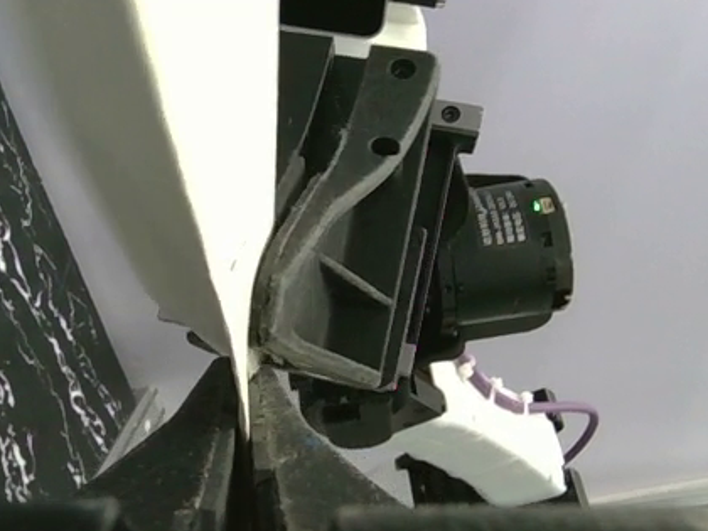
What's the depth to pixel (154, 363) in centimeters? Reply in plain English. 90.0 cm, roughly.
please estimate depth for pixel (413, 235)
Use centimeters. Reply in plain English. 22.4 cm or so.
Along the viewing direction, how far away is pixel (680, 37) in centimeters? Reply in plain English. Roughly 72.8 cm from the viewpoint.
